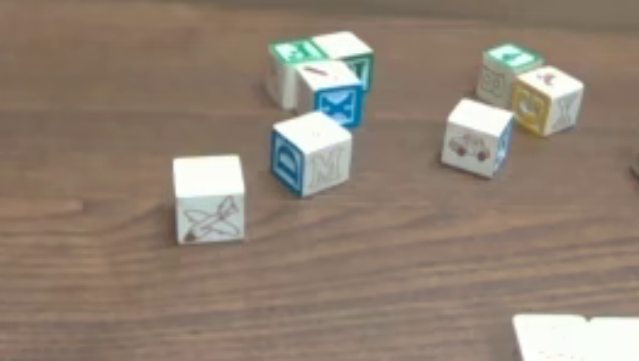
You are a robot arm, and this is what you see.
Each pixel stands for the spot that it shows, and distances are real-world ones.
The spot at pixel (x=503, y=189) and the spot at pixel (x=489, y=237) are 46 millimeters apart.
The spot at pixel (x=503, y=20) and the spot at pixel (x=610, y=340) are 381 millimeters apart.
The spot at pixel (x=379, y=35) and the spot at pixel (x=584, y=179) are 212 millimeters apart.
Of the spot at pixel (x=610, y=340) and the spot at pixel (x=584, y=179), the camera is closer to the spot at pixel (x=610, y=340).
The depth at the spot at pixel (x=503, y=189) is 432 millimeters.
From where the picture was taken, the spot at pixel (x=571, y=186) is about 437 millimeters away.
